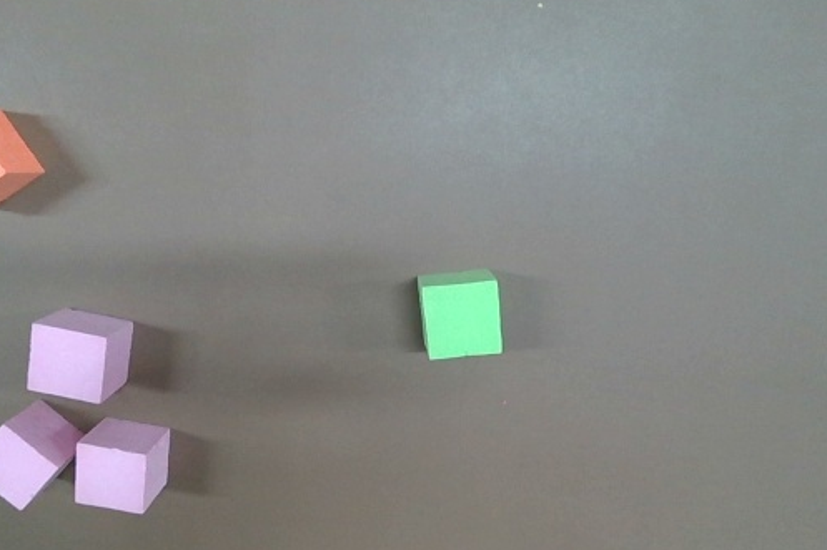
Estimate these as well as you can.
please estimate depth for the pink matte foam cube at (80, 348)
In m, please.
0.526 m
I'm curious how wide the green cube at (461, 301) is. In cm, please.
5.8 cm
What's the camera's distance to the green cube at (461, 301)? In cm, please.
50.2 cm
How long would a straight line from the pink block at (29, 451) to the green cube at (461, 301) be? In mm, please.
388 mm
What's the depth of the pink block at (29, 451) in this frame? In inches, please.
21.6 in
